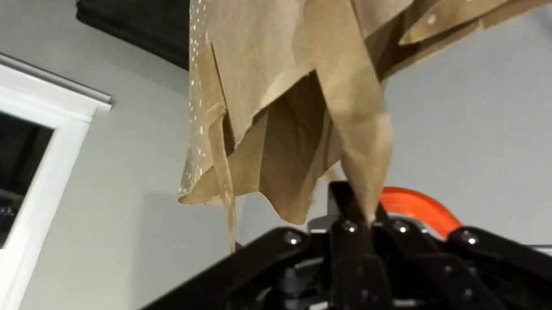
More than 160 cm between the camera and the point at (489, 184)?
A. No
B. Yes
A.
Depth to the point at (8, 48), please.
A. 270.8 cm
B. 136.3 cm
B.
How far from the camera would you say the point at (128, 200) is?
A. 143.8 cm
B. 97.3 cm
A.
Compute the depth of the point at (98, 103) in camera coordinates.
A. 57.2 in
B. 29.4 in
A.
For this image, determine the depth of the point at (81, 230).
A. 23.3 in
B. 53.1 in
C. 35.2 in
B.
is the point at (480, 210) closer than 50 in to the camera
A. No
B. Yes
B.
